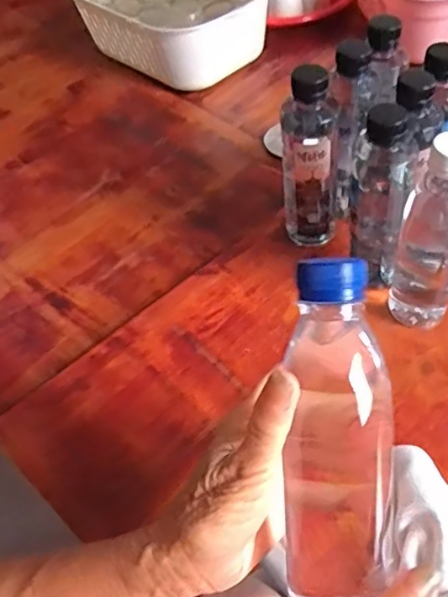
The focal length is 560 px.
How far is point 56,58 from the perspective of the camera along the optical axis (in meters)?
0.969

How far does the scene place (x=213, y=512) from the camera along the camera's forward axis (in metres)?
0.244

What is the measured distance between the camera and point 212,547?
24.5 cm

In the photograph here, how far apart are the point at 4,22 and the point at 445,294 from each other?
37.49 inches

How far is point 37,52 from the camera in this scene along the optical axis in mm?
997

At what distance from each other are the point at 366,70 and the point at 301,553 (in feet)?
1.361

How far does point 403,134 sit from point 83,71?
650 millimetres

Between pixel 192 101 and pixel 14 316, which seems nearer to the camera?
pixel 14 316

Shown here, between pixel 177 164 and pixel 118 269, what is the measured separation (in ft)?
0.647

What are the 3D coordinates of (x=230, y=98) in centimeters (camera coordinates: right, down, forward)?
(1.4, -28.5, 83.9)

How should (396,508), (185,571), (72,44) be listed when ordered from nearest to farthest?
(185,571) → (396,508) → (72,44)

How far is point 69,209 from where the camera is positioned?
0.714 meters

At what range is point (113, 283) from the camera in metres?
0.625

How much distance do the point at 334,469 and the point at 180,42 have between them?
65.7 centimetres

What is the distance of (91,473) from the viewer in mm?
464

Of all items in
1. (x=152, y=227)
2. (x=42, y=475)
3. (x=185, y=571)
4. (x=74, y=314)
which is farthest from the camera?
(x=152, y=227)

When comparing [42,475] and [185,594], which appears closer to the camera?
[185,594]

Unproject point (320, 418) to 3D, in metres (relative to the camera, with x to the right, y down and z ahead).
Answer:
(0.055, 0.068, 0.303)

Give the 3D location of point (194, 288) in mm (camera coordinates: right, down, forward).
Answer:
(-28, -8, 572)

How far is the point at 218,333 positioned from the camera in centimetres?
53.5

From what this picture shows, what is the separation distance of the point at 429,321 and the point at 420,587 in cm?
31.0

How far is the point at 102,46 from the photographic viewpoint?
2.967ft

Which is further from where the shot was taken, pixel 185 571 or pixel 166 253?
pixel 166 253
